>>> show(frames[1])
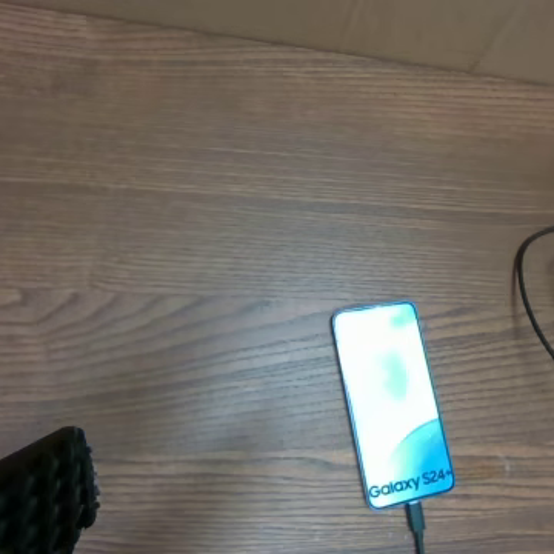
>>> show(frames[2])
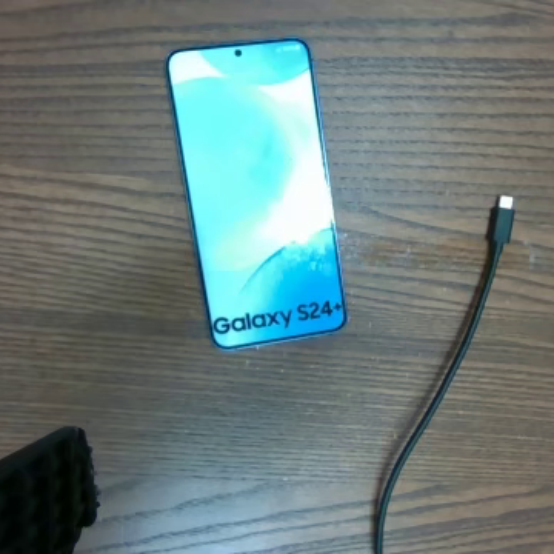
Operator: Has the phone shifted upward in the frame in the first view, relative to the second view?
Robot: no
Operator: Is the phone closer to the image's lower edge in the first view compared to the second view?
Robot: yes
